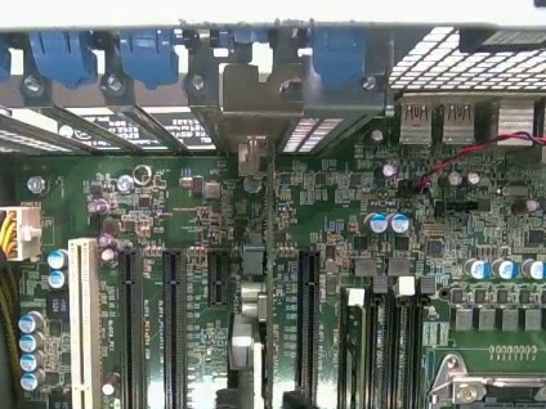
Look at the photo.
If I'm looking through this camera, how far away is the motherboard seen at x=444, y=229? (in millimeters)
235 mm
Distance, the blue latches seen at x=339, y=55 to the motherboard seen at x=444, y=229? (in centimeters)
14.4 cm
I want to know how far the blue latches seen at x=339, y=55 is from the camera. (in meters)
0.113 m
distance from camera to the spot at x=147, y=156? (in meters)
0.231 m
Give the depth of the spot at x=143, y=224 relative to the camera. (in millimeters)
230 mm
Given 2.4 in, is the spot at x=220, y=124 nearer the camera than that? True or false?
False
